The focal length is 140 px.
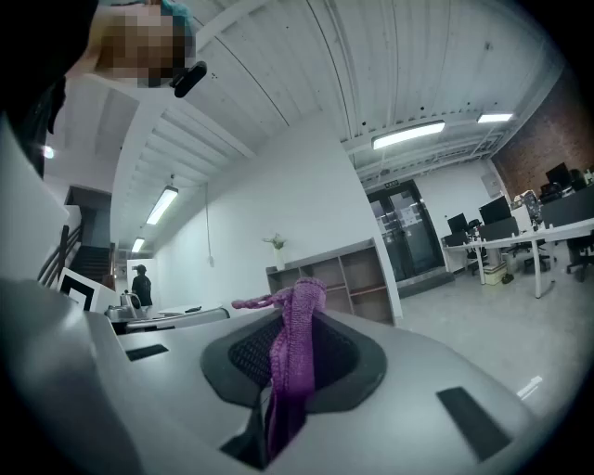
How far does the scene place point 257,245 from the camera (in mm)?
1358

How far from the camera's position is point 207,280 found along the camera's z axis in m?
1.65

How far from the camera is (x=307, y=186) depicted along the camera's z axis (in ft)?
3.97

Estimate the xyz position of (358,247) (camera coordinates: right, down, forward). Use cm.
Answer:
(43.6, 7.0, 96.1)

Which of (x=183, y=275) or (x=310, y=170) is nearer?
(x=310, y=170)

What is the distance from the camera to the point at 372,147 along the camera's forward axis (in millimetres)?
1490

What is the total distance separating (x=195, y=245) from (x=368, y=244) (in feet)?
7.47

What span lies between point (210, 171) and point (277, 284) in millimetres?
1885

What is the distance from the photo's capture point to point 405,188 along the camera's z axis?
3.04 meters

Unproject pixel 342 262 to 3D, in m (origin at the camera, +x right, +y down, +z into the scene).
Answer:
(0.336, 0.184, 1.014)

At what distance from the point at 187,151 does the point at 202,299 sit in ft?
6.48

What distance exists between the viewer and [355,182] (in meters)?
1.05

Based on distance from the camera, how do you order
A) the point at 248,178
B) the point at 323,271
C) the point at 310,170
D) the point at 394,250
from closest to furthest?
the point at 323,271
the point at 310,170
the point at 248,178
the point at 394,250

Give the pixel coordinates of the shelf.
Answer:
(348, 278)

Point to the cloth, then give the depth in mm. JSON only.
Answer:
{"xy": [295, 345], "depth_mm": 86}

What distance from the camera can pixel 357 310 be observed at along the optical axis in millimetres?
911

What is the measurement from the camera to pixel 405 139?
1338mm

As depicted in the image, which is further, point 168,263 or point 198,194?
point 168,263

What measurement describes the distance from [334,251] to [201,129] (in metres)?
1.86

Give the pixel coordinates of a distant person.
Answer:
(140, 284)
